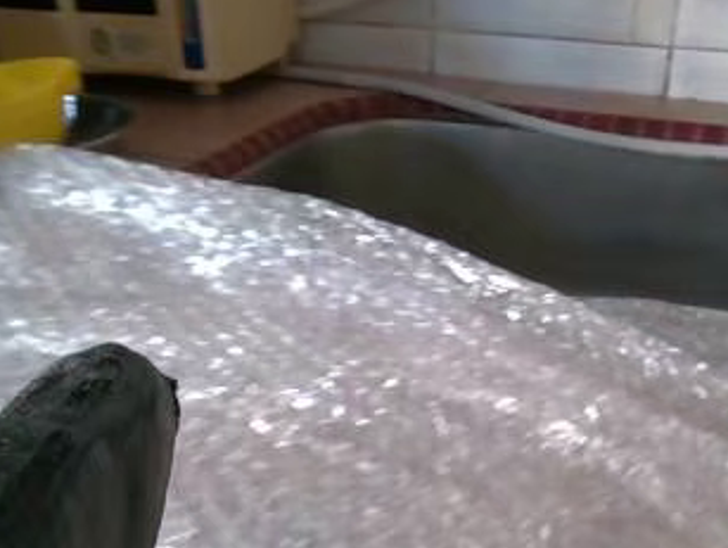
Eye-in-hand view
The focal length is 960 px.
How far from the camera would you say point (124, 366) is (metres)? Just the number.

0.092

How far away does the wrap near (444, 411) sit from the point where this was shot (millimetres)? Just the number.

291

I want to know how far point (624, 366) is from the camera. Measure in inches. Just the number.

11.9

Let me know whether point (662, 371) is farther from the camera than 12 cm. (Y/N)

Y

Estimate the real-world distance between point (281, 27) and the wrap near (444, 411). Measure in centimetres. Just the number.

54.7

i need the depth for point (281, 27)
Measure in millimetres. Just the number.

774

